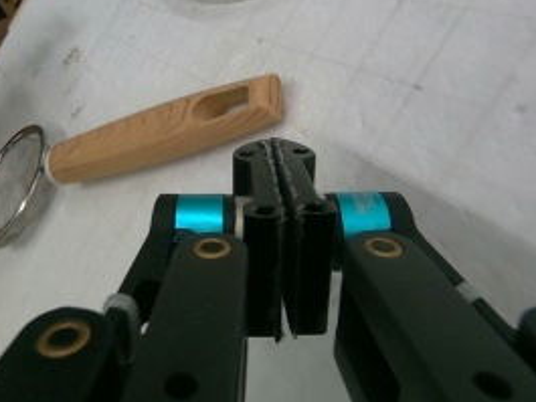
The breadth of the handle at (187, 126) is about 0.02 metres.
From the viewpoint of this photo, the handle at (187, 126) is 0.15 metres away.
